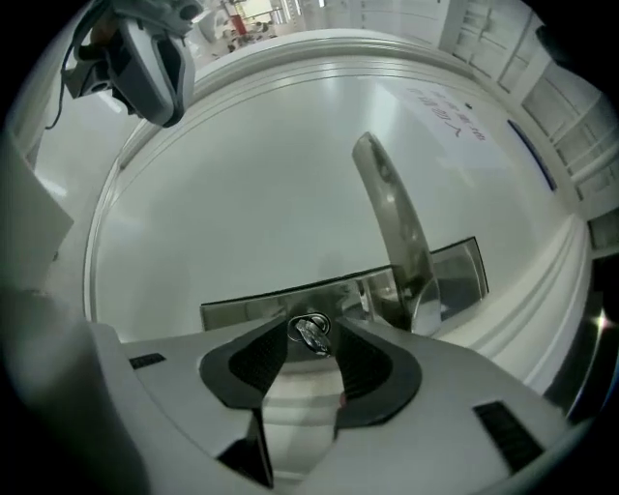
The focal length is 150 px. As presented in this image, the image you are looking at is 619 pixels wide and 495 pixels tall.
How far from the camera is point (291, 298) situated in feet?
0.437

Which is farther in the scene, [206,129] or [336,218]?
[206,129]

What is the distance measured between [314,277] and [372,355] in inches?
3.39

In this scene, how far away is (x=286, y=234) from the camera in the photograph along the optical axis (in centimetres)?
15.4

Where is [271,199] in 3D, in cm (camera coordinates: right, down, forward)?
(-4.7, -5.6, 16.6)

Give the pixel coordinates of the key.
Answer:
(311, 332)

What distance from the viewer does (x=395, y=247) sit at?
80 millimetres

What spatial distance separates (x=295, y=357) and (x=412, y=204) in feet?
0.657

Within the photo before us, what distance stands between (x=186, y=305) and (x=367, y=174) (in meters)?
0.249

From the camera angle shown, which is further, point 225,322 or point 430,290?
point 225,322

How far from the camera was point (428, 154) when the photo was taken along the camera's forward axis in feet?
0.496

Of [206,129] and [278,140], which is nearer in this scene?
[278,140]

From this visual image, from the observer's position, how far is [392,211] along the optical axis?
3.11 inches

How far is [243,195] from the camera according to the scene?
17.4cm

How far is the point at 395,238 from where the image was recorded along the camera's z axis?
0.079 meters

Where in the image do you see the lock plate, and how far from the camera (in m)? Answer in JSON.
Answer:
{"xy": [252, 306], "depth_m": 0.137}

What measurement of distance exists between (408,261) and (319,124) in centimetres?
23.1

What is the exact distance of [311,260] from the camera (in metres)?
0.144

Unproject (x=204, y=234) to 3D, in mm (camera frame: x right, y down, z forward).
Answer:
(-142, -17, 170)
